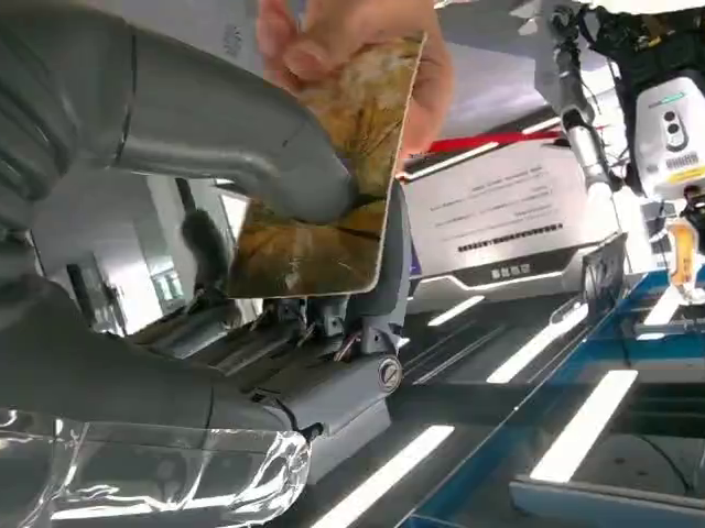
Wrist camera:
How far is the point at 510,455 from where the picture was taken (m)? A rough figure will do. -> 2.56 m
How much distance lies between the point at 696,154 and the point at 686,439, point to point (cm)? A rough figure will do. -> 199 cm
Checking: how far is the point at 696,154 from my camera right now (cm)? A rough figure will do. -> 150 cm
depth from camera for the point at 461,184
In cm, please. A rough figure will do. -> 658 cm
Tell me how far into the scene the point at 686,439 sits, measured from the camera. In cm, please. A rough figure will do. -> 268 cm
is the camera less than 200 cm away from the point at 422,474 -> no
